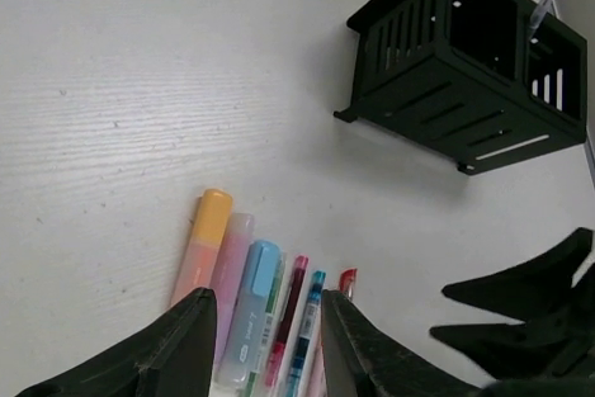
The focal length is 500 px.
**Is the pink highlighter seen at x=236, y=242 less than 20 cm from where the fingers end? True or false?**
False

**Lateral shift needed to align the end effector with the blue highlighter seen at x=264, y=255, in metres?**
Left: 0.011 m

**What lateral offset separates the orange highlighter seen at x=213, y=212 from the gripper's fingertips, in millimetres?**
Left: 48 mm

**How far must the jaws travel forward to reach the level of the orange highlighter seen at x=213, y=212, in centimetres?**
Approximately 17.4 cm

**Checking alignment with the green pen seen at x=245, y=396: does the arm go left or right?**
Left

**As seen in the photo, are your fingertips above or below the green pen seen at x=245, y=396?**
Above

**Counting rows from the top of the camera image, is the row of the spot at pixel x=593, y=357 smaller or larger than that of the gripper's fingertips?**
Larger

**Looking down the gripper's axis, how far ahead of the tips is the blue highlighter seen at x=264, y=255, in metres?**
Approximately 0.160 m

